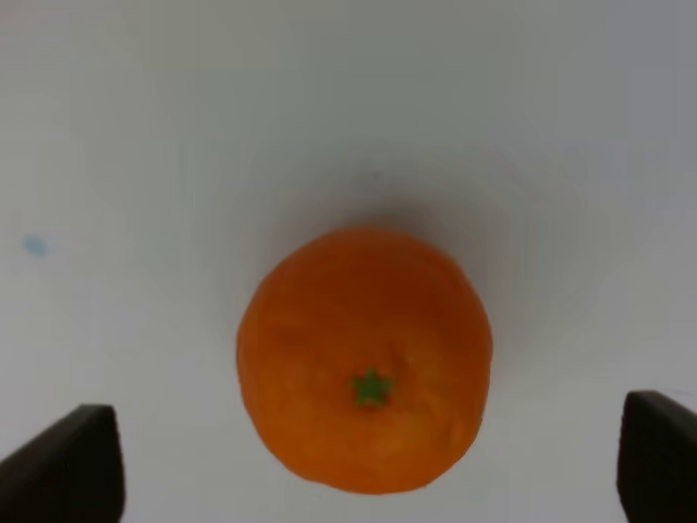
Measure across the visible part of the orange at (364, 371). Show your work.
True span ≈ 7.4 cm
Opposite edges: (364, 228), (364, 491)
Apparent span = 491 - 228 = 263 px
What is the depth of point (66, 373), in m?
0.222
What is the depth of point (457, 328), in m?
0.173
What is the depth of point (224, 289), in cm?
21.9
